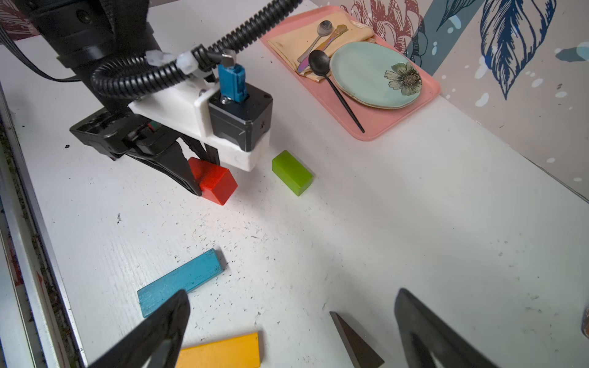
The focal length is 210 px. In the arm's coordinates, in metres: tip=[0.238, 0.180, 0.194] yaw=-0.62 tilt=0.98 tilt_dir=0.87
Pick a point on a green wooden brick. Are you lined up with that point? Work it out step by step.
Green wooden brick: pixel (291, 171)
Where the gripper would land, going straight down: (275, 304)
Error right in the picture ≈ 0.014 m
Error up in the picture ≈ 0.161 m
Picture right, in the arm's axes = (cos(yaw), sin(yaw)) = (cos(-0.62), sin(-0.62)) = (0.814, -0.581)
Picture up, in the arm's axes = (-sin(yaw), cos(yaw)) = (0.581, 0.814)
Move = error right * picture right + error up * picture up = 0.014 * (0.814, -0.581) + 0.161 * (0.581, 0.814) = (0.105, 0.123) m
Goal = tip + move = (0.238, 0.180) + (0.105, 0.123) = (0.343, 0.303) m
Length of the move = sqrt(0.105^2 + 0.123^2) = 0.162 m
Lined up (within 0.02 m)? 0.162 >= 0.02, so no
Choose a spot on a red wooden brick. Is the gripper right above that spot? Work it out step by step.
Red wooden brick: pixel (213, 179)
Where the gripper would land, going straight down: (275, 304)
Error right in the picture ≈ -0.076 m
Error up in the picture ≈ 0.106 m
Picture right, in the arm's axes = (cos(yaw), sin(yaw)) = (cos(-0.62), sin(-0.62)) = (0.814, -0.581)
Picture up, in the arm's axes = (-sin(yaw), cos(yaw)) = (0.581, 0.814)
Move = error right * picture right + error up * picture up = -0.076 * (0.814, -0.581) + 0.106 * (0.581, 0.814) = (0.000, 0.130) m
Goal = tip + move = (0.238, 0.180) + (0.000, 0.130) = (0.238, 0.310) m
Length of the move = sqrt(0.000^2 + 0.130^2) = 0.130 m
Lined up (within 0.02 m)? 0.130 >= 0.02, so no
